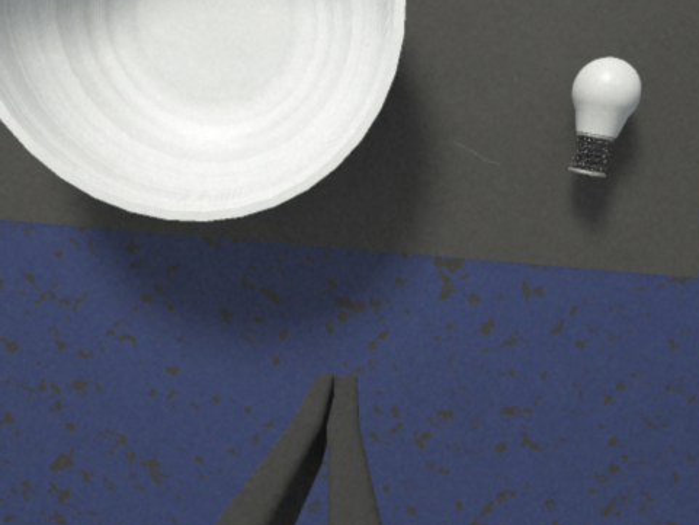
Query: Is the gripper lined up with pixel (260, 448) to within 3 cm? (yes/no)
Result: no
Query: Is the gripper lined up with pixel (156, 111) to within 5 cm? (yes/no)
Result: no
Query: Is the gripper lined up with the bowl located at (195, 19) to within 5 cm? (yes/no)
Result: no
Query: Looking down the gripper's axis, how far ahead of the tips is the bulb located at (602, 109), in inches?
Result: 3.3 in
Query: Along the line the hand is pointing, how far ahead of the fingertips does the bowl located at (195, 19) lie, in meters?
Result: 0.092 m
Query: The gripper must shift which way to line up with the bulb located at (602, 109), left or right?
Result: right
